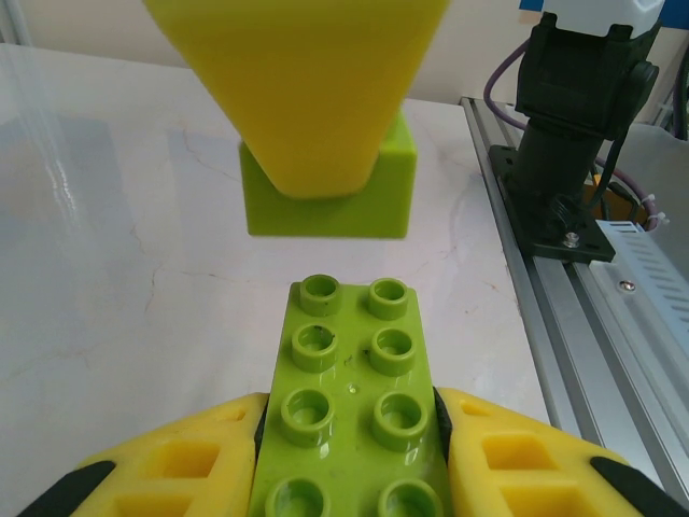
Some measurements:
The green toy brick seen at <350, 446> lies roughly 2.2 centimeters from the fingertips.
